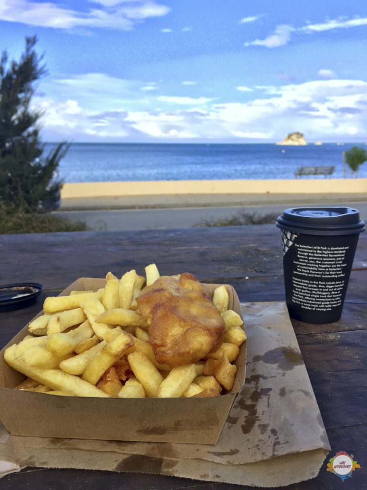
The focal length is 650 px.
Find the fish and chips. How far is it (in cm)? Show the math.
Position in the image: (133, 340)
Endpoints: (5, 352), (242, 330)
Size in the image = √((242 - 5)² + (352 - 330)²) = 238 px
Real size ≈ 18.3 cm
Distance = focal length × real size / size in the image = 650 × 18.3 / 238 = 50.0 cm
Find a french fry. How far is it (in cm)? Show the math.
Position in the image: (53, 377)
Endpoints: (4, 358), (108, 396)
Size in the image = √((108 - 4)² + (396 - 358)²) = 111 px
Real size ≈ 8.3 cm
Distance = focal length × real size / size in the image = 650 × 8.3 / 111 = 48.6 cm
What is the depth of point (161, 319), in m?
0.498
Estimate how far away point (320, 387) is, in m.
0.539
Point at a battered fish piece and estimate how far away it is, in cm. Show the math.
Position in the image: (180, 319)
Endpoints: (159, 277), (199, 359)
Size in the image = √((199 - 159)² + (359 - 277)²) = 91 px
Real size ≈ 7.0 cm
Distance = focal length × real size / size in the image = 650 × 7.0 / 91 = 50.0 cm
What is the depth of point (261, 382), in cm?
53.0
